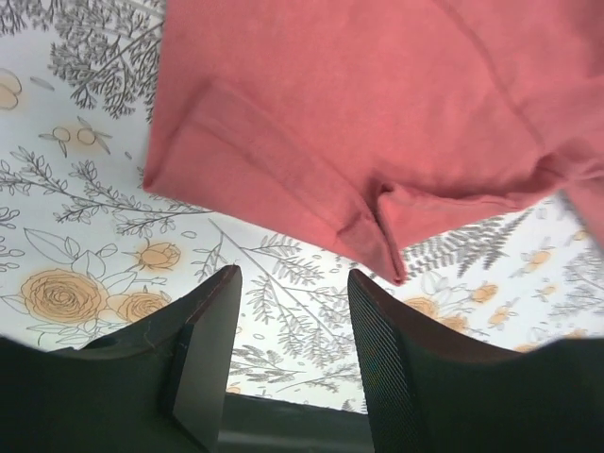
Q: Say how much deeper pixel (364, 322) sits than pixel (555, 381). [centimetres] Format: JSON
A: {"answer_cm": 7.5}
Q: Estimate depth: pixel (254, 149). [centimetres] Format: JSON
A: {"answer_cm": 16.0}
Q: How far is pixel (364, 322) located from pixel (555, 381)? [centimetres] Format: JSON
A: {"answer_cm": 7.6}
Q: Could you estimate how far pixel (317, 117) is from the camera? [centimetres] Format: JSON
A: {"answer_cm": 15.9}
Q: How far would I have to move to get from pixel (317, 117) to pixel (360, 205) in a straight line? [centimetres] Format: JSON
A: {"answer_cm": 5.4}
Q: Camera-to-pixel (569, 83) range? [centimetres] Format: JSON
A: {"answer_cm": 17.7}
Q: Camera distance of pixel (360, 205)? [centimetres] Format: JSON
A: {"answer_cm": 19.1}
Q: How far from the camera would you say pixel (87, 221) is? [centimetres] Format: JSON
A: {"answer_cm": 17.1}
